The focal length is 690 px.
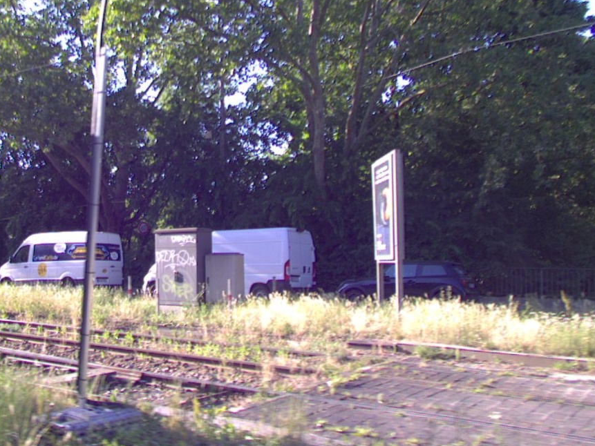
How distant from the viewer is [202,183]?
98.8 feet

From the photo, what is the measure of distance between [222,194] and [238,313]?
53.4 ft

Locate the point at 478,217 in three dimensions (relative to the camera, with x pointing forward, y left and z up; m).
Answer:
(25.98, -6.12, 0.18)

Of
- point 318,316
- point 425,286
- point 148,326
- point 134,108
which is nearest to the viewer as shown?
point 318,316

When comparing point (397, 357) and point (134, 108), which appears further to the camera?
point (134, 108)

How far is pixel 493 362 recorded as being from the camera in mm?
10469

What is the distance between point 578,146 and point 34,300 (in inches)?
656

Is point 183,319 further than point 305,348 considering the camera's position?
Yes

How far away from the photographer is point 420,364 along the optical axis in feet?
33.6

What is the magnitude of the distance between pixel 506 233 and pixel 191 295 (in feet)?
47.9

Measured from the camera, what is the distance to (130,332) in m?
13.9

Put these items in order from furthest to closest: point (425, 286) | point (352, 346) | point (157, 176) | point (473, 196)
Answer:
point (157, 176), point (473, 196), point (425, 286), point (352, 346)

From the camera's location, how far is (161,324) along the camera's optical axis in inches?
545

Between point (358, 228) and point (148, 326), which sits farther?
point (358, 228)

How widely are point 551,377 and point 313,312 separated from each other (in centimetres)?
444

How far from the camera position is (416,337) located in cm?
1159

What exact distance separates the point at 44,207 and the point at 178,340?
55.4 ft

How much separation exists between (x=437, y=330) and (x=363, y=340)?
115 cm

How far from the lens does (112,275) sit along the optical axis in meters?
25.7

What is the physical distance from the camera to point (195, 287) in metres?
15.3

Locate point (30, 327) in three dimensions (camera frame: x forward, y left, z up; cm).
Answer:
(1434, 582, -225)

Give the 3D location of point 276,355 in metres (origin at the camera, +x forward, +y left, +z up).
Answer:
(11.29, 0.36, -2.09)

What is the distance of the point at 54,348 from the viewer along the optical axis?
11.7 meters
